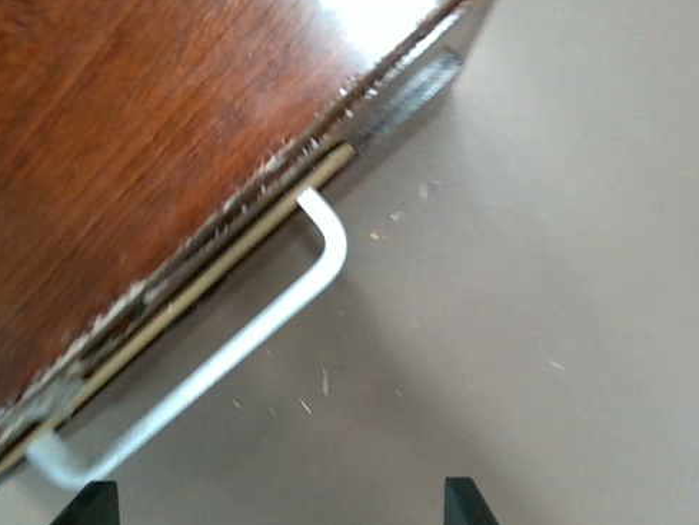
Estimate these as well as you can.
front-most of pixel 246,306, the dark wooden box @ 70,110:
the dark wooden box @ 70,110
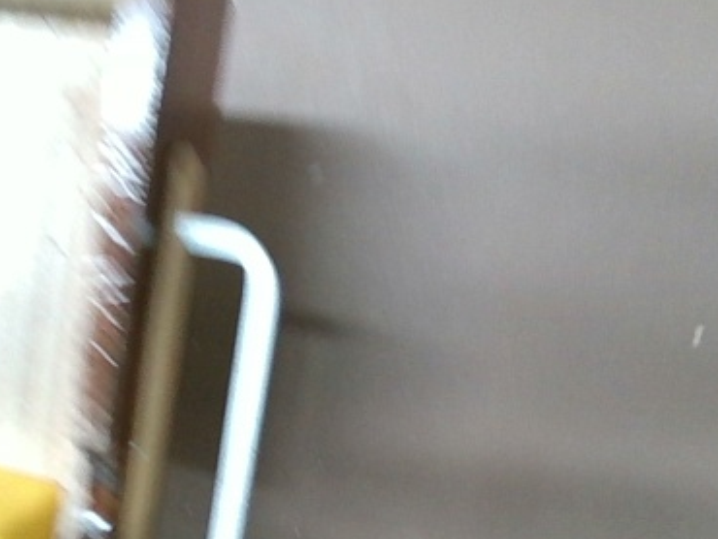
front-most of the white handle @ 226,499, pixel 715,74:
the white handle @ 226,499
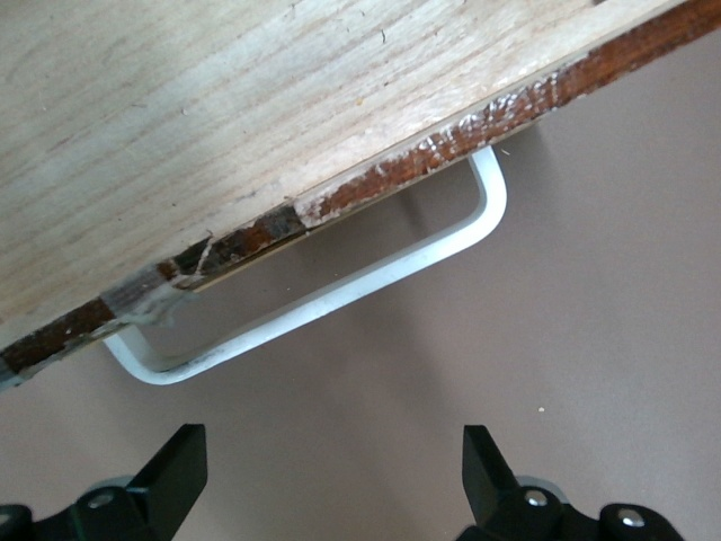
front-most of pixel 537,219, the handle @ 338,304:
the handle @ 338,304
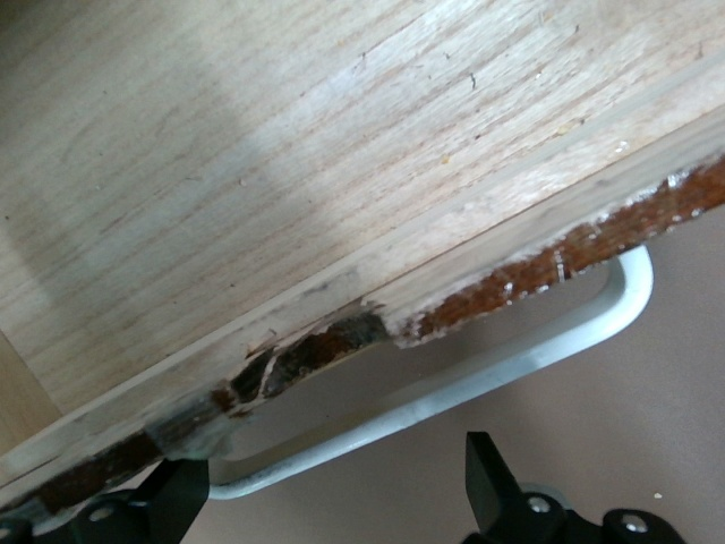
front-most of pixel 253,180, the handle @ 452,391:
the handle @ 452,391
